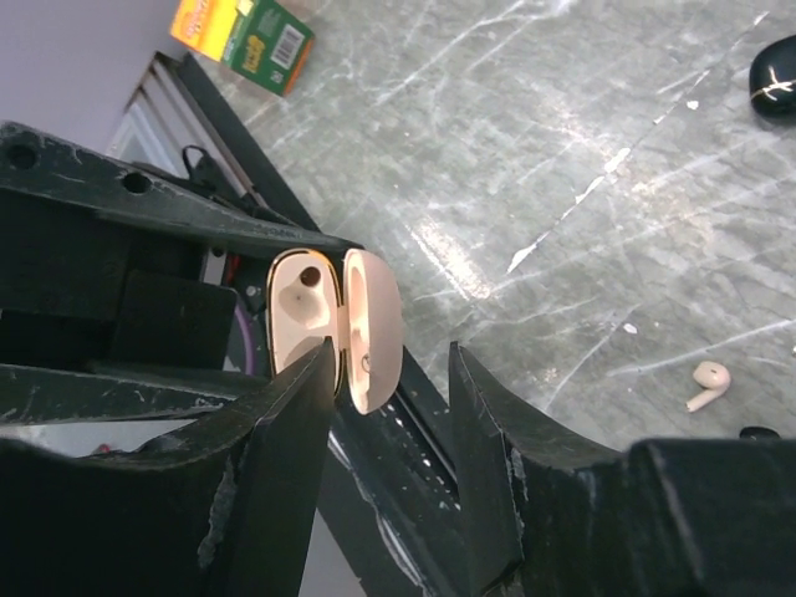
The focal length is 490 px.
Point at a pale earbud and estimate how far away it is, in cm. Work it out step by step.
Pixel: (712, 376)
Edge pixels: (706, 405), (715, 364)
Size in pixels = sqrt((715 - 706)^2 + (405 - 364)^2) = 42 px
Physical size: about 2.5 cm
Depth = focal length * physical size / size in pixels = 490 * 2.5 / 42 = 29.2 cm
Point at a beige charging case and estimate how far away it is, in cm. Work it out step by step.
Pixel: (314, 307)
Edge pixels: (269, 331), (402, 331)
Size in pixels = 402 - 269 = 133 px
Physical size: about 4.3 cm
Depth = focal length * physical size / size in pixels = 490 * 4.3 / 133 = 15.8 cm
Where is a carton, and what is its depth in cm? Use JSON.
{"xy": [253, 36], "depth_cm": 43.9}
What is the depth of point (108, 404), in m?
0.166
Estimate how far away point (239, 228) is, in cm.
17.1
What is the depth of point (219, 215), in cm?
17.1
